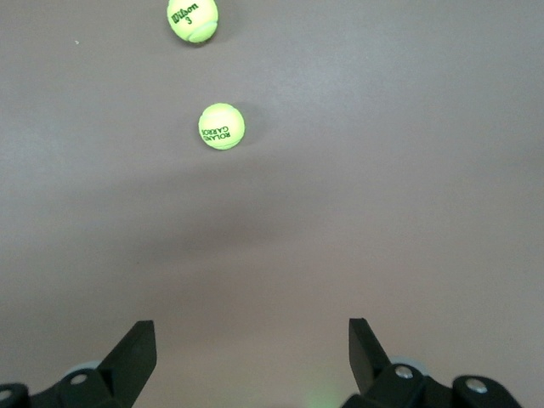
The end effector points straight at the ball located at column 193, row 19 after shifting 9 cm to the left and 27 cm up.
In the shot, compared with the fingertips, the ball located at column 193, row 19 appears higher.
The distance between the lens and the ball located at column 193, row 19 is 43 cm.
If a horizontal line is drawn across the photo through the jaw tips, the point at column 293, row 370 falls below it.
